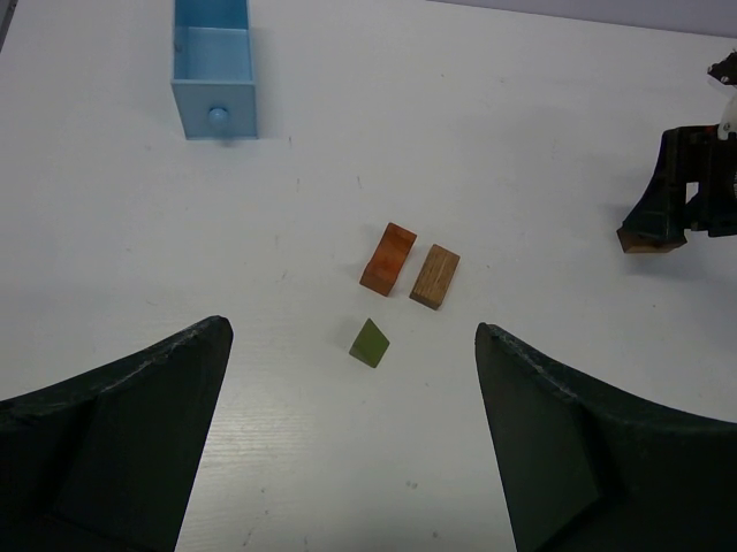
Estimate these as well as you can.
Of the light blue rectangular box at <212, 60> and the tan-brown rectangle at <435, 276>, the one in front from the camera's view is the tan-brown rectangle.
The picture puts the orange-red arch at <388, 258> at a depth of 430 mm.
The z-distance from the camera to the point at <441, 139> is 524 mm.
The tan-brown rectangle at <435, 276> and the light blue rectangular box at <212, 60> sit about 351 mm from each other.
As far as I can tell, the point at <384, 496> is 359 mm from the camera.
The point at <301, 101> appears at a camera distance of 510 mm.
The estimated depth of the point at <202, 270> from the camera is 408 mm.
Of the point at <197, 344> and the point at <706, 399>, nearest the camera position is the point at <197, 344>.
